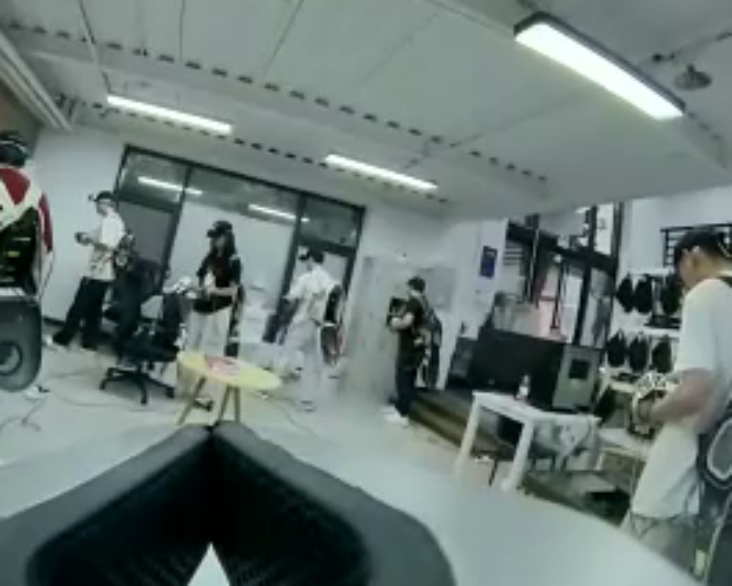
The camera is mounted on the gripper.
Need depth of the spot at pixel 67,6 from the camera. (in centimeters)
215.0 centimeters
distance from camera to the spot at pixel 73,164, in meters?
3.822 meters
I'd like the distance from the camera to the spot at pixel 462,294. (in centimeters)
583.5 centimeters
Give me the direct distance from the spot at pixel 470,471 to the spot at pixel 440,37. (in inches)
130.4 inches
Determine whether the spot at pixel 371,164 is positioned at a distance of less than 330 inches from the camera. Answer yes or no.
yes
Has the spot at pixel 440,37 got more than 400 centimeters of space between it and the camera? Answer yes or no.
no
